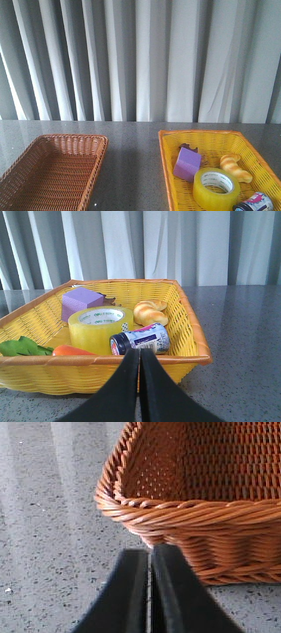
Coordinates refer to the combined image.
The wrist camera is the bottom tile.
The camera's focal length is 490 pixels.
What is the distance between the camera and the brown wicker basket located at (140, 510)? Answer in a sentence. The camera's distance to the brown wicker basket located at (140, 510) comes out to 0.251 m.
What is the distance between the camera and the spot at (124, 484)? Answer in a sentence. The camera's distance to the spot at (124, 484) comes out to 0.291 m.
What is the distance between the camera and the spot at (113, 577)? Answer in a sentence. The camera's distance to the spot at (113, 577) comes out to 0.098 m.
